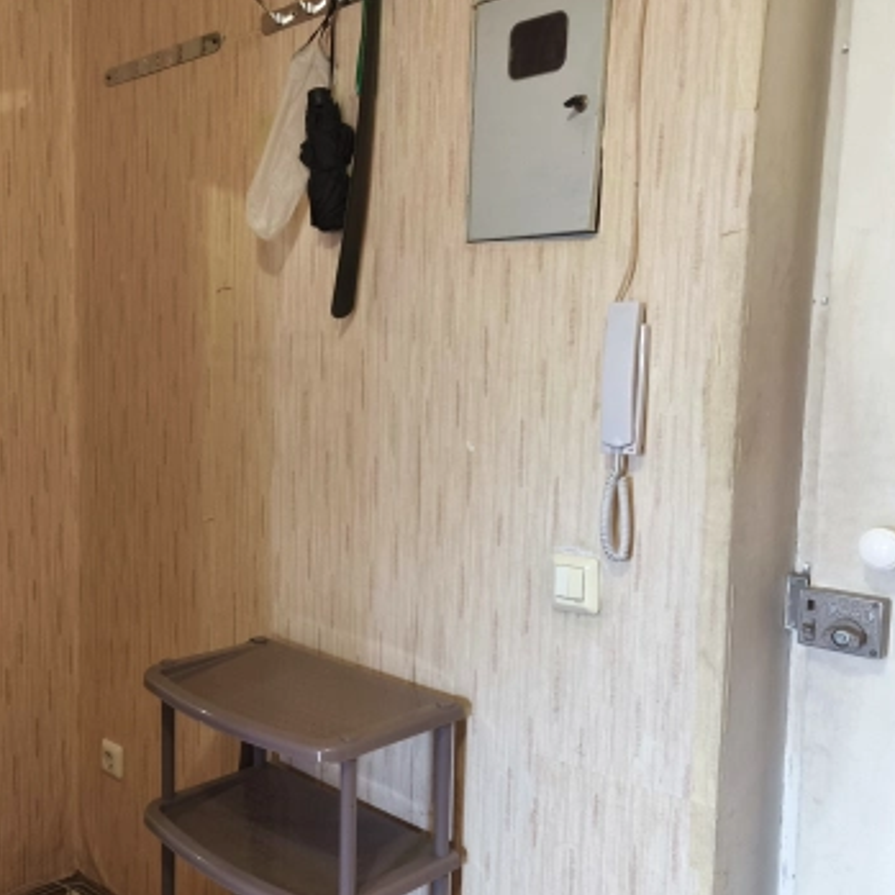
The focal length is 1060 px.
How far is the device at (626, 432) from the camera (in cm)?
138.1
